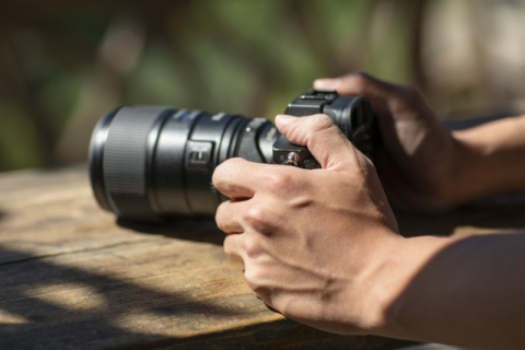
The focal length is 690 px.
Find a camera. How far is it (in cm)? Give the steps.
Position in the image: (196, 147)
Opposite edges: (91, 175), (373, 116)
Size in the image = √((373 − 91)² + (175 − 116)²) = 288 px
True size ≈ 21.0 cm
Depth = focal length × true size / size in the image = 690 × 21.0 / 288 = 50.3 cm
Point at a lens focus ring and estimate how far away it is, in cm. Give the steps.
Position in the image: (129, 160)
Opposite edges: (125, 216), (133, 107)
Size in the image = √((133 − 125)² + (216 − 107)²) = 109 px
True size ≈ 8.0 cm
Depth = focal length × true size / size in the image = 690 × 8.0 / 109 = 50.6 cm
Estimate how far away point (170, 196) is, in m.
0.504
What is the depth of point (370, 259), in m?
0.400
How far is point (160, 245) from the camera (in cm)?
50.6
